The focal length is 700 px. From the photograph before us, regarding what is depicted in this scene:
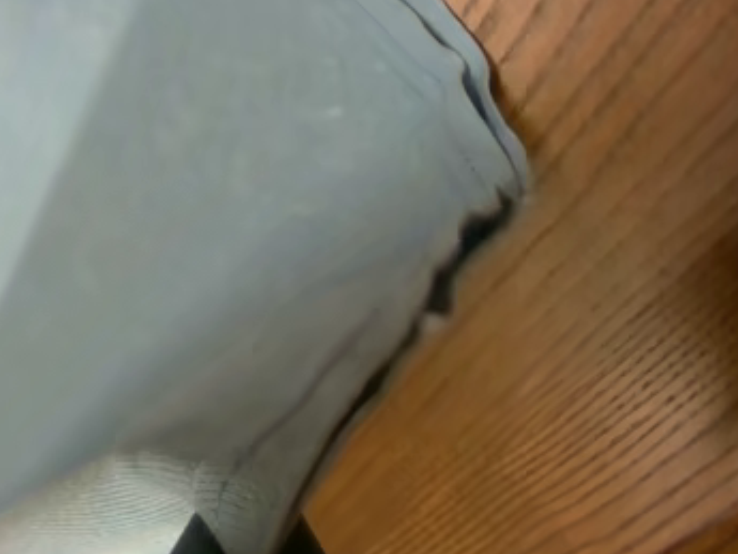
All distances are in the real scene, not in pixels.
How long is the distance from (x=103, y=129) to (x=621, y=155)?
18.1 cm

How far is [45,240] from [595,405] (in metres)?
0.228

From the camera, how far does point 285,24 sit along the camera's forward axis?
22.5cm

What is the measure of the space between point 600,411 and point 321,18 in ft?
0.528

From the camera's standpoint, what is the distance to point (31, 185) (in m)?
0.277

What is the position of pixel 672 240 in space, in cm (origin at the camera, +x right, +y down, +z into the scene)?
(8.8, -1.1, 22.4)

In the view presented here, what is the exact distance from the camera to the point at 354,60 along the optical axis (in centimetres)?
22.4

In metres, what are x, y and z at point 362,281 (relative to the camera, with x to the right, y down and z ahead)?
(-0.003, 0.002, 0.255)

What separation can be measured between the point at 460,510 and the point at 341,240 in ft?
0.394

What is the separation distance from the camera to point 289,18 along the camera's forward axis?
224mm

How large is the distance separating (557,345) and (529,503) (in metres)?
0.068

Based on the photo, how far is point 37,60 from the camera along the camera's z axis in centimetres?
25.3

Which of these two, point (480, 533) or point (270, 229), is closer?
point (270, 229)

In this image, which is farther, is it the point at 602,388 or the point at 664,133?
the point at 602,388

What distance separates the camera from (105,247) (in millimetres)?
279

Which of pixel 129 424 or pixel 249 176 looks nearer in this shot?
pixel 249 176

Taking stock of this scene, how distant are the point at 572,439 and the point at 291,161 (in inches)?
5.46

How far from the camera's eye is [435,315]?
253 mm

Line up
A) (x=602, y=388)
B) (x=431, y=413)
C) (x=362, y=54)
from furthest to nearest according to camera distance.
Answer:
(x=431, y=413)
(x=602, y=388)
(x=362, y=54)

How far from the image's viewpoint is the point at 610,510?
0.266 metres

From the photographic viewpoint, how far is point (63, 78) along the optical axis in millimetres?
252

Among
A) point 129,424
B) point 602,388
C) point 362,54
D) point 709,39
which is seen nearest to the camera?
point 709,39

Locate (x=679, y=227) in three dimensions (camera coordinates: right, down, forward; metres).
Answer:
(0.089, -0.014, 0.222)
